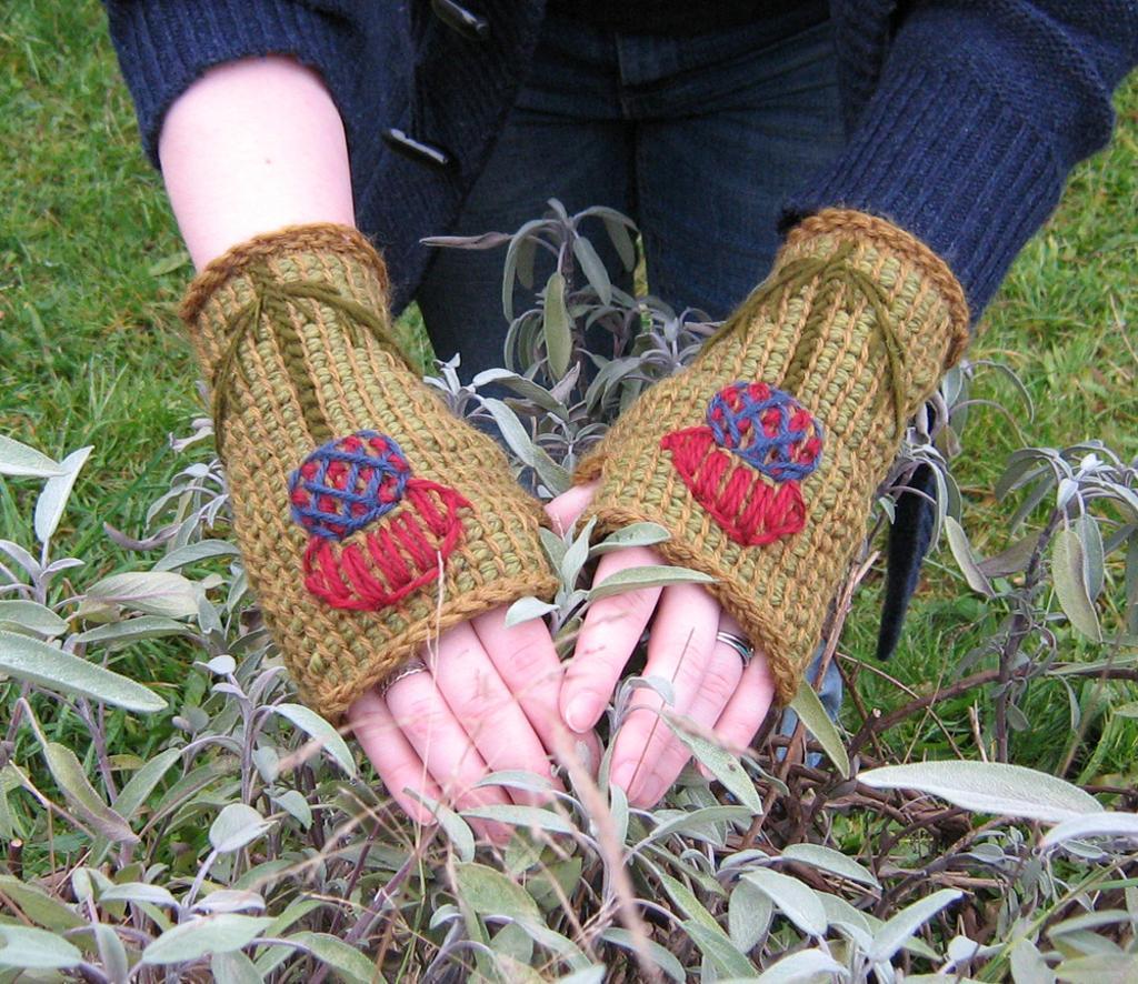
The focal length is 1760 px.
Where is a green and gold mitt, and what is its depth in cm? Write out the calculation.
Location: (789, 428)
Edges: (710, 589), (898, 230)
Size in the image = √((898 - 710)² + (589 - 230)²) = 405 px
Real size ≈ 15.3 cm
Distance from the camera = focal length × real size / size in the image = 1760 × 15.3 / 405 = 66.5 cm
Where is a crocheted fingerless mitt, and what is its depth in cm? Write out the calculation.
Location: (349, 464)
Edges: (257, 239), (421, 645)
Size in the image = √((421 - 257)² + (645 - 239)²) = 438 px
Real size ≈ 16.2 cm
Distance from the camera = focal length × real size / size in the image = 1760 × 16.2 / 438 = 65.1 cm
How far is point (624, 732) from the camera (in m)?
0.608
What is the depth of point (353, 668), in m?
0.623
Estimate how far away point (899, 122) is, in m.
0.737
